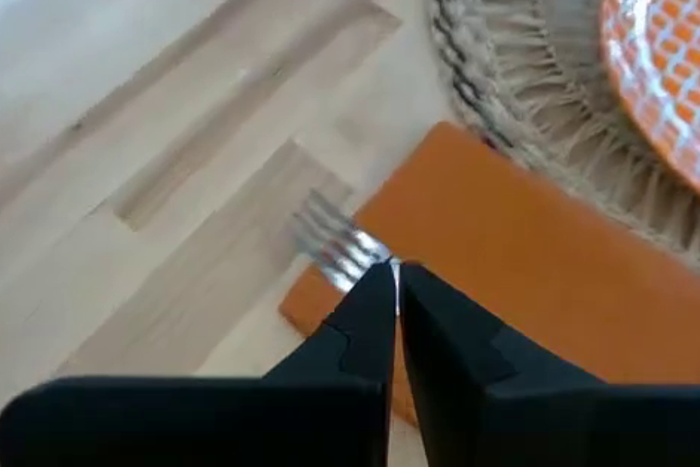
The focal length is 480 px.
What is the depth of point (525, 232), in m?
0.22
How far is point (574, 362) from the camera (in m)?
0.20
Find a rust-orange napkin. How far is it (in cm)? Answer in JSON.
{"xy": [580, 286], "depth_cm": 20.9}
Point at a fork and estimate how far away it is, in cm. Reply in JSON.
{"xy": [342, 249], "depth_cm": 21.7}
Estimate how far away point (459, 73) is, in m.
0.26
